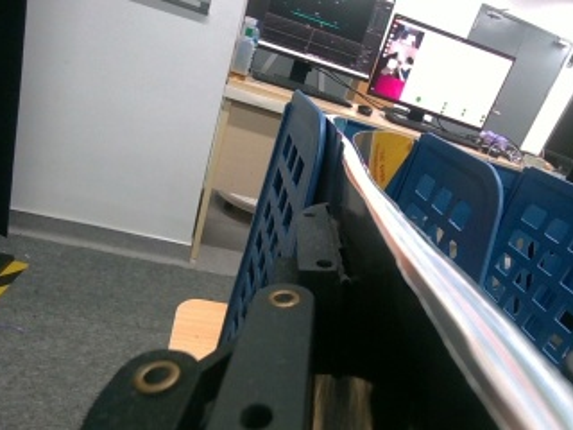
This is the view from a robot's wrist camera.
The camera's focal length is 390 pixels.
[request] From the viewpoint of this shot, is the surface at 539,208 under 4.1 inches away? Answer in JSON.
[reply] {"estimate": false}
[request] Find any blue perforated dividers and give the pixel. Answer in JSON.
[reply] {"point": [477, 203]}
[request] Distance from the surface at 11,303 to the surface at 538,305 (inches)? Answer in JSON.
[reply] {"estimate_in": 53.8}
